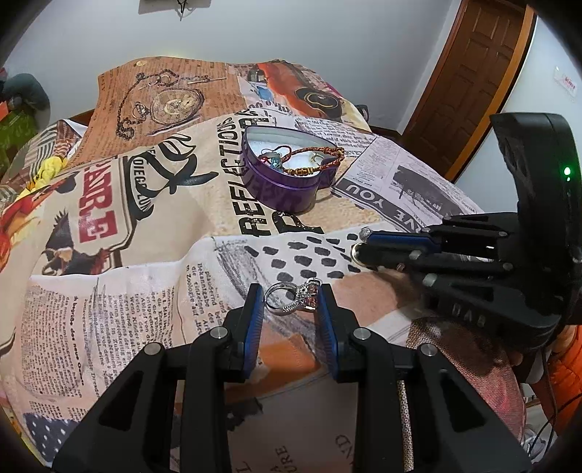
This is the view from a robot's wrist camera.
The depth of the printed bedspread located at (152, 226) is 6 inches.
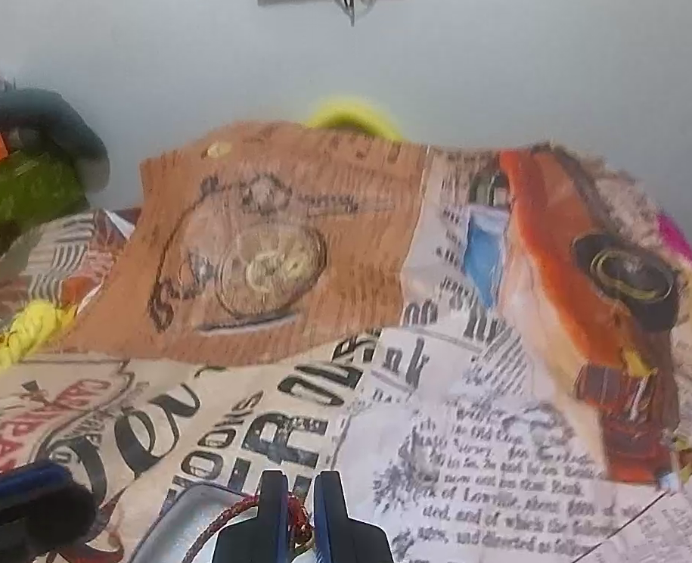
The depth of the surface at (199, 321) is 19 inches.
